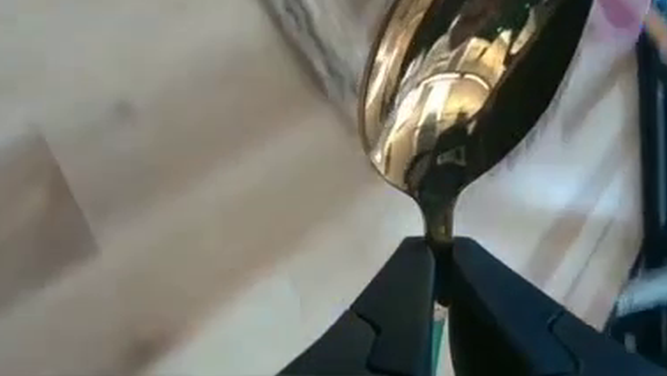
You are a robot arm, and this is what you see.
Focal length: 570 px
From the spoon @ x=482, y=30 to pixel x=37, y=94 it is 118 millimeters.
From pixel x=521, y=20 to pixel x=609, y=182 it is 500 millimeters.
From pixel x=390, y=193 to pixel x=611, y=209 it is 377 millimeters.
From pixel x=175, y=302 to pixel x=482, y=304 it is 140 millimeters.
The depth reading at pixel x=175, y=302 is 195 millimeters.
